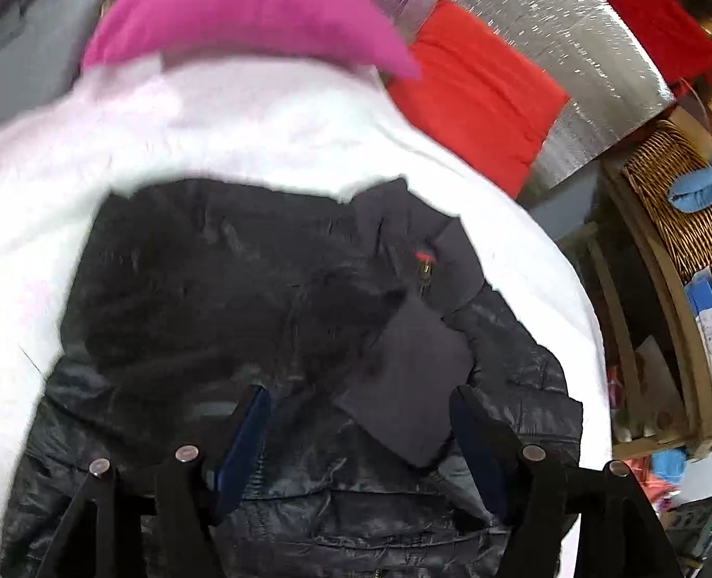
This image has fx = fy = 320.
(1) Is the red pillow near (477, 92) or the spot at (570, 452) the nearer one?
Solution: spot at (570, 452)
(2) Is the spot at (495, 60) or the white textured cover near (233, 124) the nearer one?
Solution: white textured cover near (233, 124)
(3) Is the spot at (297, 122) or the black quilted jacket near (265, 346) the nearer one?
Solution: black quilted jacket near (265, 346)
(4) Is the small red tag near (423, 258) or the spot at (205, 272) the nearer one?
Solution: spot at (205, 272)
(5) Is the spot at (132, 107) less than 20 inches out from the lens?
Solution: yes
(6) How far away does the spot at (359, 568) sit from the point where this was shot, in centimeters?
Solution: 15.1
